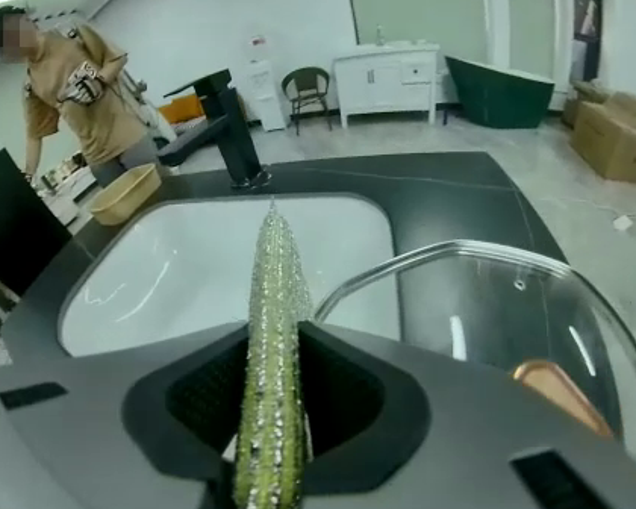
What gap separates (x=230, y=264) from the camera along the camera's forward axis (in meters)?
0.355

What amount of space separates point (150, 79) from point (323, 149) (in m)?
3.233

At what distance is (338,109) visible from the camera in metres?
2.560

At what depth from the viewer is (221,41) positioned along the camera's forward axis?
1966 millimetres

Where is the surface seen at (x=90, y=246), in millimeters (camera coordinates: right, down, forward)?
(-431, 5, 309)

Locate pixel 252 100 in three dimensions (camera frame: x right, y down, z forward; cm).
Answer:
(-87.5, -213.1, 260.5)

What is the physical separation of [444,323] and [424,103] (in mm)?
2588

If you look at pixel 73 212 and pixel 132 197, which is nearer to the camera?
pixel 132 197

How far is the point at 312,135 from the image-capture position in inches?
91.20

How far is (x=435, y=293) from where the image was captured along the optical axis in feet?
0.638

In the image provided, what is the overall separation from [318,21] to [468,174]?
9.566 feet

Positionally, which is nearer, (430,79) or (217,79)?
(217,79)

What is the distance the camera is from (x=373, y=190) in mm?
302

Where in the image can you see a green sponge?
(268, 270)

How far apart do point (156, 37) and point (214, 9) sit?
1.090 m

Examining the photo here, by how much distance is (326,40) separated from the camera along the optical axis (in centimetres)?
194.6

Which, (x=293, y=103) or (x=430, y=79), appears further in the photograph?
(x=293, y=103)

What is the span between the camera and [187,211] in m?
0.372
